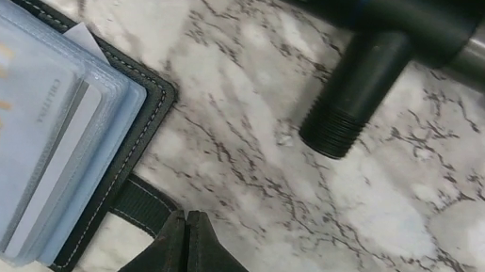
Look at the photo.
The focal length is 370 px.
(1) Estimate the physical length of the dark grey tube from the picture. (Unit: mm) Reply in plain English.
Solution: It's about 43 millimetres long.
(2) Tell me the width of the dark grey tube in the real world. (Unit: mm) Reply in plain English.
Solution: It measures about 18 millimetres.
